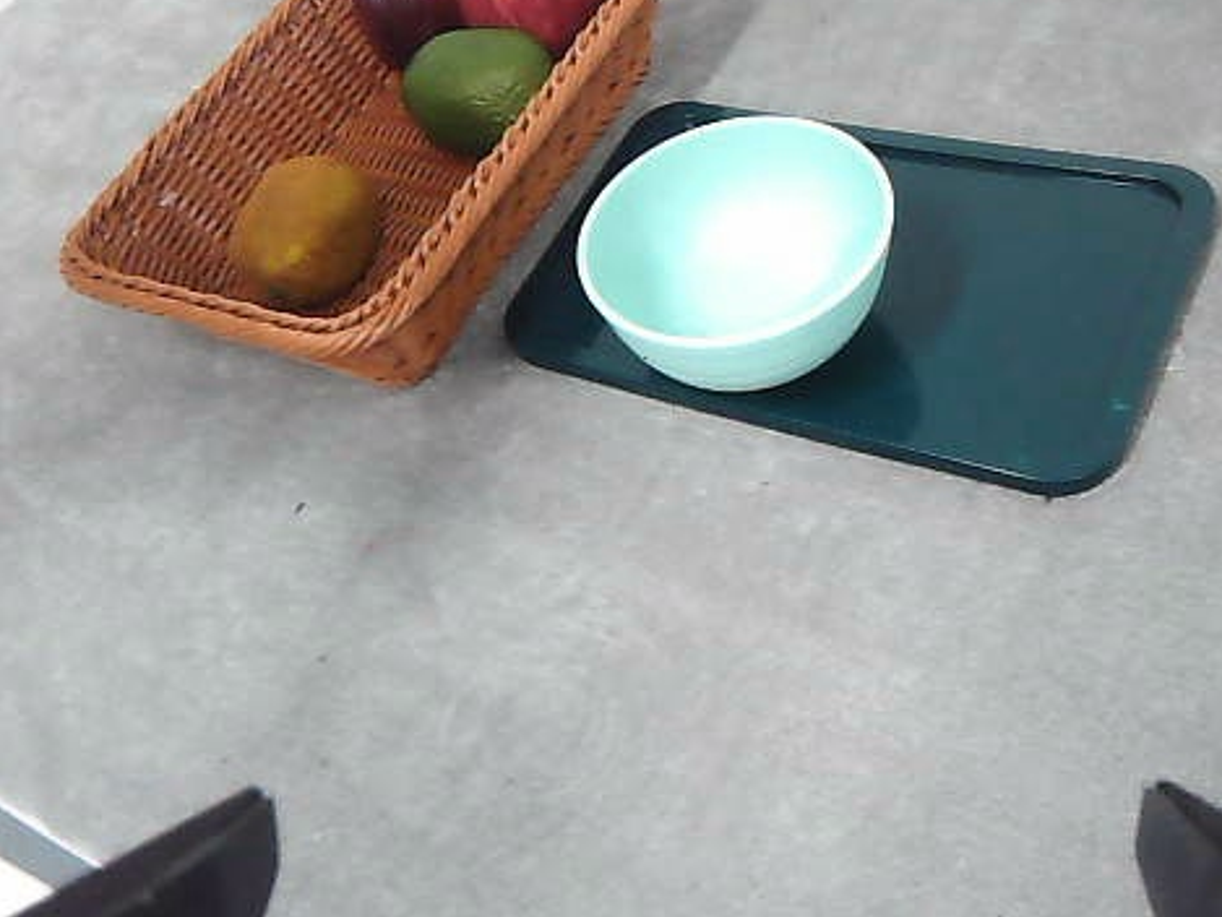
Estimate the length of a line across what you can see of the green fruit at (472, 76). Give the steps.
Actual size ≈ 6.1 cm
Opposite edges: (427, 134), (512, 28)
Apparent size = √((512 - 427)² + (134 - 28)²) = 136 px
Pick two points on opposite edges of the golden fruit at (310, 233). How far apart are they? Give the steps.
Actual size ≈ 5.9 cm
Opposite edges: (237, 215), (374, 249)
Apparent size = √((374 - 237)² + (249 - 215)²) = 141 px
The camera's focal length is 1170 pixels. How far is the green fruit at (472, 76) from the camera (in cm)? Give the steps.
Distance from the camera = focal length · actual size / apparent size = 1170 · 6.1 / 136 = 52.5 cm
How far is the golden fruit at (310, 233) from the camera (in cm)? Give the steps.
Distance from the camera = focal length · actual size / apparent size = 1170 · 5.9 / 141 = 49.0 cm
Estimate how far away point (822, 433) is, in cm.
44.8
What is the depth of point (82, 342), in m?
0.578
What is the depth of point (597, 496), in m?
0.459
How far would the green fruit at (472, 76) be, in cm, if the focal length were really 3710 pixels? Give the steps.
Distance from the camera = focal length · actual size / apparent size = 3710 · 6.1 / 136 = 166.4 cm
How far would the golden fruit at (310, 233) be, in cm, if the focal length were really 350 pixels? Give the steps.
Distance from the camera = focal length · actual size / apparent size = 350 · 5.9 / 141 = 14.6 cm
